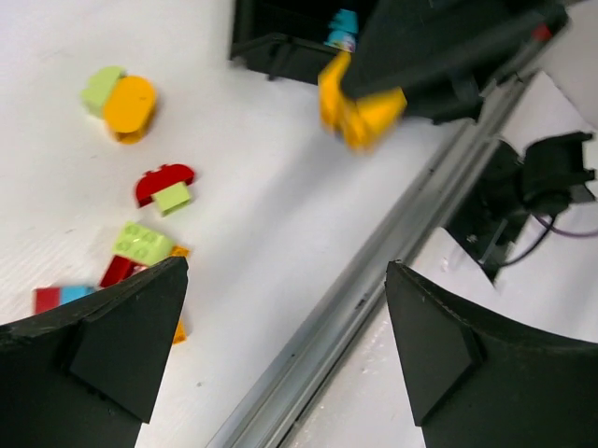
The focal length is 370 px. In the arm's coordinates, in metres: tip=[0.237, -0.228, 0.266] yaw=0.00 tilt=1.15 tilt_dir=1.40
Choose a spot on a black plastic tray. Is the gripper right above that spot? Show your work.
Black plastic tray: at (272, 41)
Where the gripper would land: (207, 297)
Gap right in the picture ≈ 0.039 m
Gap up in the picture ≈ 0.259 m
Picture right, in the arm's axes = (cos(yaw), sin(yaw)) = (cos(0.00), sin(0.00)) = (1.000, 0.000)
Picture up, in the arm's axes = (-sin(yaw), cos(yaw)) = (0.000, 1.000)
Move = gap right × picture right + gap up × picture up = 0.039 × (1.000, 0.000) + 0.259 × (0.000, 1.000) = (0.039, 0.259) m
Goal = tip + move = (0.237, -0.228) + (0.039, 0.259) = (0.276, 0.031) m
Distance to move = √(0.039² + 0.259²) = 0.262 m
Lined up (within 0.02 m)? 0.262 ≥ 0.02, so no
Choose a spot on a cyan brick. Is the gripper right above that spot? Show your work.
Cyan brick: at (344, 26)
Where the gripper would land: (207, 297)
Gap right in the picture ≈ 0.143 m
Gap up in the picture ≈ 0.342 m
Picture right, in the arm's axes = (cos(yaw), sin(yaw)) = (cos(0.00), sin(0.00)) = (1.000, 0.000)
Picture up, in the arm's axes = (-sin(yaw), cos(yaw)) = (0.000, 1.000)
Move = gap right × picture right + gap up × picture up = 0.143 × (1.000, 0.000) + 0.342 × (0.000, 1.000) = (0.143, 0.342) m
Goal = tip + move = (0.237, -0.228) + (0.143, 0.342) = (0.380, 0.114) m
Distance to move = √(0.143² + 0.342²) = 0.371 m
Lined up (within 0.02 m)? 0.371 ≥ 0.02, so no
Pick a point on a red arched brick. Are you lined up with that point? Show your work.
Red arched brick: at (163, 177)
Where the gripper would land: (207, 297)
Gap right in the picture ≈ -0.054 m
Gap up in the picture ≈ 0.112 m
Picture right, in the arm's axes = (cos(yaw), sin(yaw)) = (cos(0.00), sin(0.00)) = (1.000, 0.000)
Picture up, in the arm's axes = (-sin(yaw), cos(yaw)) = (0.000, 1.000)
Move = gap right × picture right + gap up × picture up = -0.054 × (1.000, 0.000) + 0.112 × (0.000, 1.000) = (-0.054, 0.112) m
Goal = tip + move = (0.237, -0.228) + (-0.054, 0.112) = (0.183, -0.116) m
Distance to move = √((-0.054)² + 0.112²) = 0.124 m
Lined up (within 0.02 m)? 0.124 ≥ 0.02, so no
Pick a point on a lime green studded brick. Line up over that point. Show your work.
Lime green studded brick: at (141, 243)
Where the gripper would land: (207, 297)
Gap right in the picture ≈ -0.068 m
Gap up in the picture ≈ 0.045 m
Picture right, in the arm's axes = (cos(yaw), sin(yaw)) = (cos(0.00), sin(0.00)) = (1.000, 0.000)
Picture up, in the arm's axes = (-sin(yaw), cos(yaw)) = (0.000, 1.000)
Move = gap right × picture right + gap up × picture up = -0.068 × (1.000, 0.000) + 0.045 × (0.000, 1.000) = (-0.068, 0.045) m
Goal = tip + move = (0.237, -0.228) + (-0.068, 0.045) = (0.169, -0.183) m
Distance to move = √((-0.068)² + 0.045²) = 0.082 m
Lined up already (within 0.02 m)? 0.082 ≥ 0.02, so no
